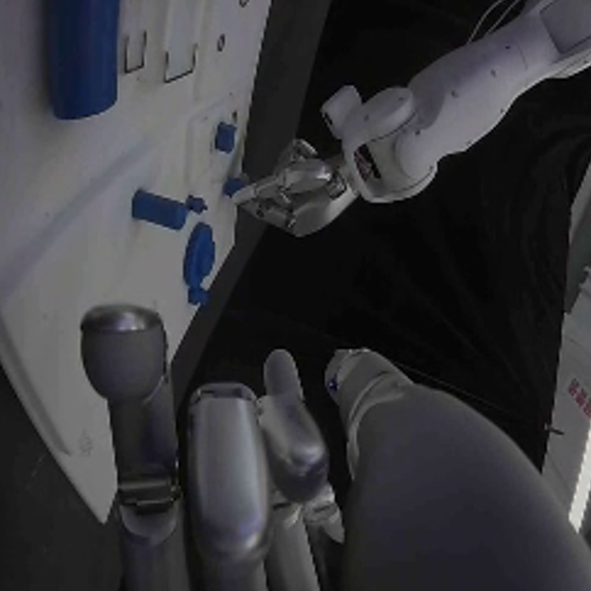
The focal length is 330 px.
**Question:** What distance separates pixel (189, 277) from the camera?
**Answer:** 0.302 metres

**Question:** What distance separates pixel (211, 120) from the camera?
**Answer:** 0.245 metres

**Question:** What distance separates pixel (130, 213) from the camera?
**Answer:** 0.183 metres

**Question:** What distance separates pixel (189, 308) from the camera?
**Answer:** 0.344 metres

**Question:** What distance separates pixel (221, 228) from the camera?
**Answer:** 0.387 metres

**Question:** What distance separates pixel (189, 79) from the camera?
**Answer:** 0.200 metres

